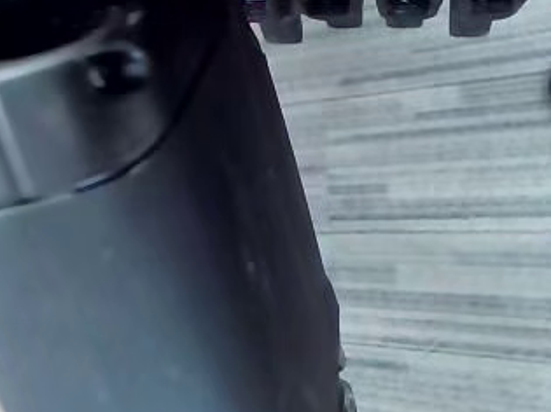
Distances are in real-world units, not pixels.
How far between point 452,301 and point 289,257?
1.941ft

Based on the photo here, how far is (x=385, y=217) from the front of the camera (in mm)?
644

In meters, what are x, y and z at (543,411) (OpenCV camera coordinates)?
(0.284, 0.217, 0.568)

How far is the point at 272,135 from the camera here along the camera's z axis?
61 millimetres

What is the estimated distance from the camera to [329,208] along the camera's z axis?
0.689m

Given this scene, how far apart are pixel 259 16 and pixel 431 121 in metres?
0.520

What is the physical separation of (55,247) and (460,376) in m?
0.640

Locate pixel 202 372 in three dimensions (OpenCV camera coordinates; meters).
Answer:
(-0.007, 0.016, 0.055)

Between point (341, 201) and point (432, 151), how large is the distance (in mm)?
138

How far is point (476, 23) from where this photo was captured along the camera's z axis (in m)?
0.109

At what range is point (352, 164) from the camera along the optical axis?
2.173 feet

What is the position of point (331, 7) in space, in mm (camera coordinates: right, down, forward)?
(12, -43, 110)

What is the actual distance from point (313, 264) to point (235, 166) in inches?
0.83

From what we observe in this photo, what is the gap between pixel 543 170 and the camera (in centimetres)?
53.2

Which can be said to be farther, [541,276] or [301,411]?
[541,276]

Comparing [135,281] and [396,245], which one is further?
[396,245]

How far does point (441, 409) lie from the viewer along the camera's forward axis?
24.91 inches

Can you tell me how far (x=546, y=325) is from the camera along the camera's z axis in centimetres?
55.3

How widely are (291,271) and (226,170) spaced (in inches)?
0.64

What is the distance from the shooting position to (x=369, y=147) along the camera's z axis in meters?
0.646

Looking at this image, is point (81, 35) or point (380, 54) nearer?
point (81, 35)
